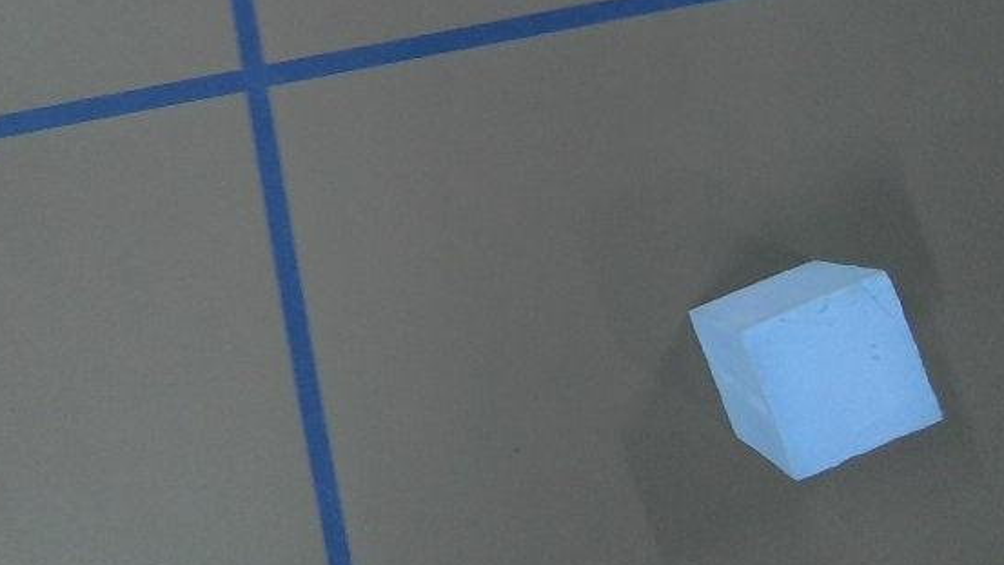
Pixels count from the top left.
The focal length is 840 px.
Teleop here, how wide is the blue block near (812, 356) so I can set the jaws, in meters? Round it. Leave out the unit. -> 0.08
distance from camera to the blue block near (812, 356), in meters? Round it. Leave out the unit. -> 0.31
